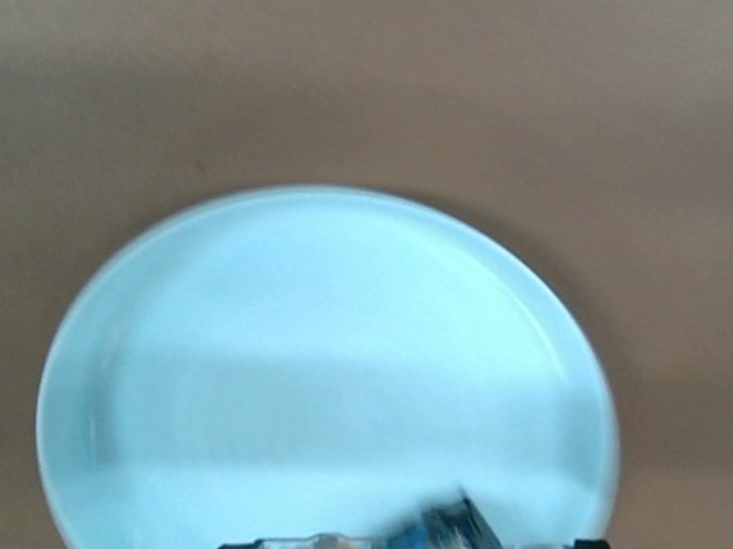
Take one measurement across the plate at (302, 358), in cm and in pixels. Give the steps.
Actual span: about 17.4 cm
Edges: (37, 438), (582, 334)
Apparent span = sqrt((582 - 37)^2 + (438 - 334)^2) = 555 px
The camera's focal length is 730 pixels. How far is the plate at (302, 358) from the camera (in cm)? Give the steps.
Depth = focal length * actual span / apparent span = 730 * 17.4 / 555 = 22.9 cm
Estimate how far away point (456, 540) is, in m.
0.24
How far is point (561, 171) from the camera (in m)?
0.22
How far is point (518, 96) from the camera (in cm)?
21.6
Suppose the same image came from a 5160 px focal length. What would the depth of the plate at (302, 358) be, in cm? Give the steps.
Depth = focal length * actual span / apparent span = 5160 * 17.4 / 555 = 161.8 cm
